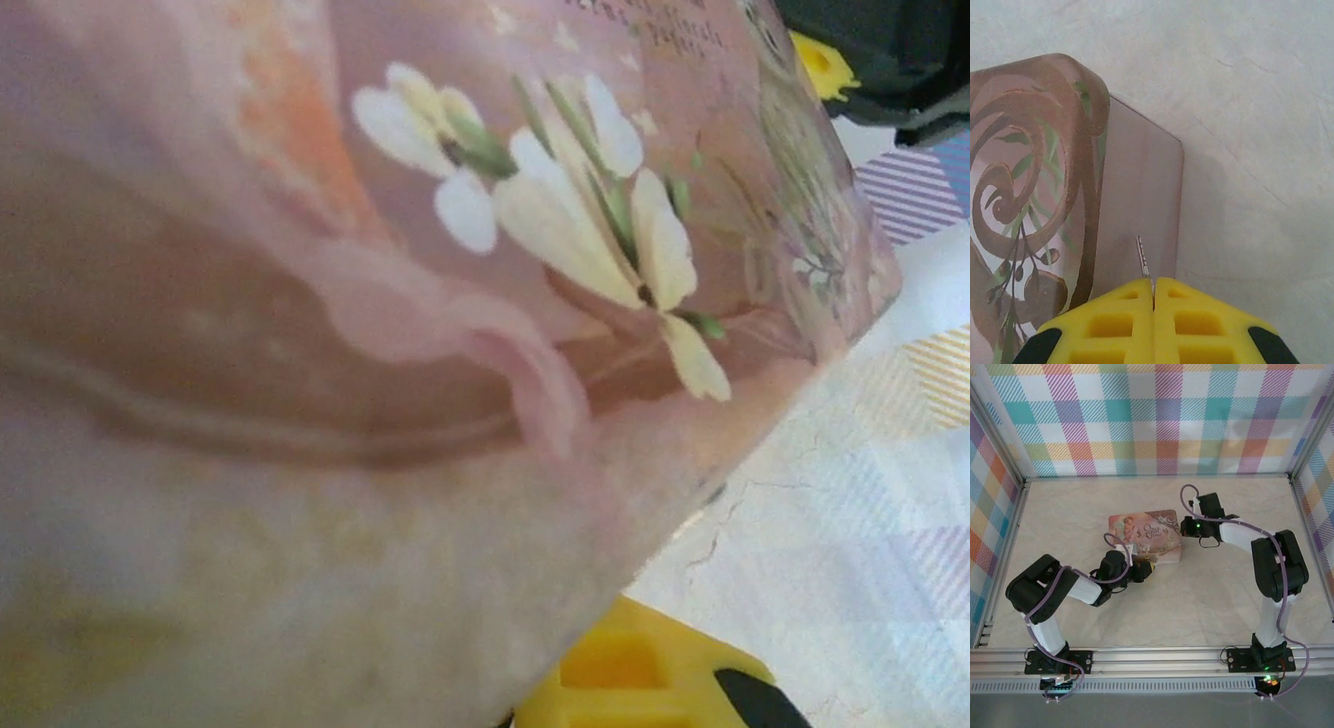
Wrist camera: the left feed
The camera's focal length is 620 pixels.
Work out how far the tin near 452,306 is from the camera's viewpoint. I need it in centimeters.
About 5.5 cm from the camera.

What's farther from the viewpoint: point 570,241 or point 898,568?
Point 898,568 sits farther back.

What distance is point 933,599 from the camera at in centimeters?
Its depth is about 36.0 cm.

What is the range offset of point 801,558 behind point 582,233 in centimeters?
Something like 18.8 cm.

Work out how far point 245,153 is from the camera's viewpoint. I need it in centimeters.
I'd estimate 4.7 cm.

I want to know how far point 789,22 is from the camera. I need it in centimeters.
Somewhere near 14.6 cm.

